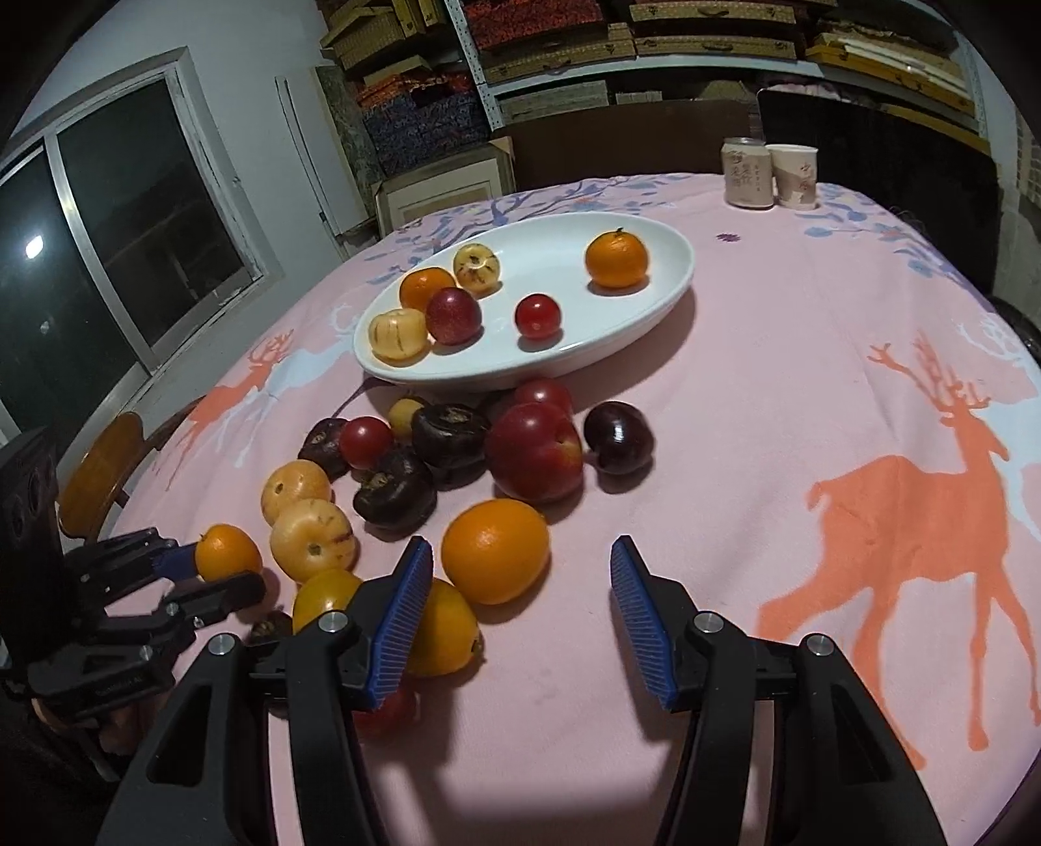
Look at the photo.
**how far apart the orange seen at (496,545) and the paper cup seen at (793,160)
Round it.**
Close to 53 cm.

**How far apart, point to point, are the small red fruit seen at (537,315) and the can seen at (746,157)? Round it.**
roughly 38 cm

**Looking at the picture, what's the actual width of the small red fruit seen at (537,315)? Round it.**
I'd say 3 cm.

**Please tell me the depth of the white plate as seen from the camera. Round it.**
35 cm from the camera.

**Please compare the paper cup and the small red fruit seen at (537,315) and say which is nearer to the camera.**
It's the small red fruit.

